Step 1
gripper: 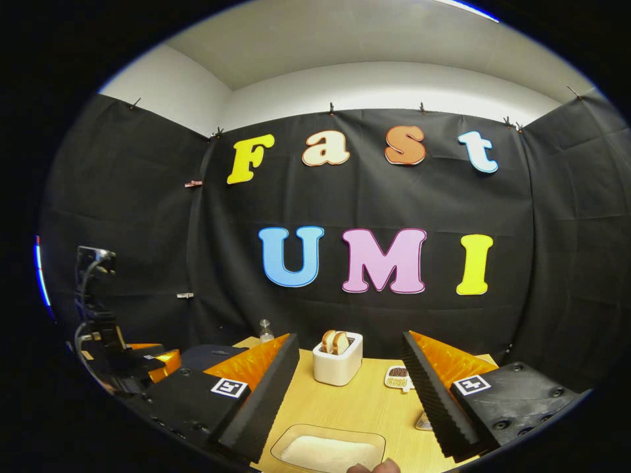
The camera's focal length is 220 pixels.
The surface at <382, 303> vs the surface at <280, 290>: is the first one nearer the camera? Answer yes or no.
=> yes
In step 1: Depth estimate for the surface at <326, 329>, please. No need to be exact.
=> It's about 90 cm away.
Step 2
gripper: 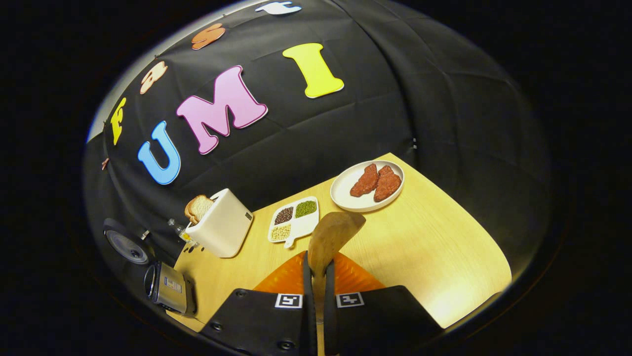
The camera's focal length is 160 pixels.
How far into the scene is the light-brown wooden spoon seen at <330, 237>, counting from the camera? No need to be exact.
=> About 11 cm.
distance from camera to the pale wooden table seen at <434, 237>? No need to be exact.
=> Somewhere near 20 cm.
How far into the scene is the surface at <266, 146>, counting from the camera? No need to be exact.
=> It's roughly 59 cm from the lens.
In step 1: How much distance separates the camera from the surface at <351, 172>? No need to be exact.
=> The camera is 93 cm from the surface at <351, 172>.
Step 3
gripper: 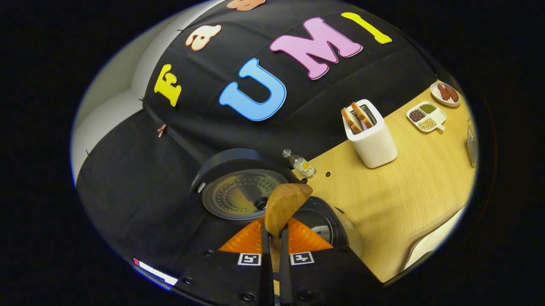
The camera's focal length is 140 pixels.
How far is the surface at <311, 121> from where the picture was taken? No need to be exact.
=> The depth is 65 cm.
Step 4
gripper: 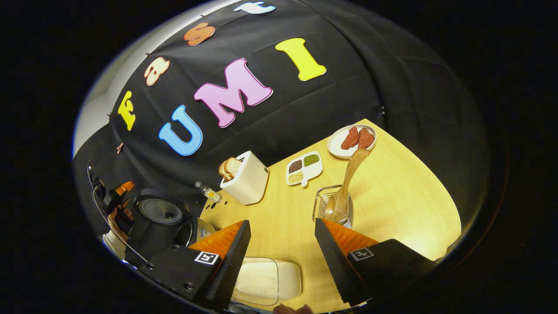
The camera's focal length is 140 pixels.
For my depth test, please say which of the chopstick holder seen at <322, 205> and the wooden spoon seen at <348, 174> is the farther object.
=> The chopstick holder, by depth.
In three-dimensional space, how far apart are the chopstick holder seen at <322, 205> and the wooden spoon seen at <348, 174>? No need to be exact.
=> My estimate is 13 cm.
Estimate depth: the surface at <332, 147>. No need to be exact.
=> Its depth is about 54 cm.
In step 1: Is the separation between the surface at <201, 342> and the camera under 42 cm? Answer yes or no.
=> no
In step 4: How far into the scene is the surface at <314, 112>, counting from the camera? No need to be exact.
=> Maybe 70 cm.
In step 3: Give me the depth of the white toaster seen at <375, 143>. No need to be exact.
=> Estimated at 31 cm.
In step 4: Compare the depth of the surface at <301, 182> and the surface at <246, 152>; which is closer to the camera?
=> The surface at <301, 182>.
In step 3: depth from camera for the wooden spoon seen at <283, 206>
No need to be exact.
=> Roughly 11 cm.
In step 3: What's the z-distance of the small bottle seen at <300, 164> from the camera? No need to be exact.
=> 60 cm, roughly.
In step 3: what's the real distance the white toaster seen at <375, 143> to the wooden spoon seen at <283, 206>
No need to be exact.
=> 35 cm
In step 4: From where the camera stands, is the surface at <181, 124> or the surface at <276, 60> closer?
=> The surface at <276, 60> is closest.
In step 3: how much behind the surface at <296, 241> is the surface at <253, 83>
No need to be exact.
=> By about 48 cm.
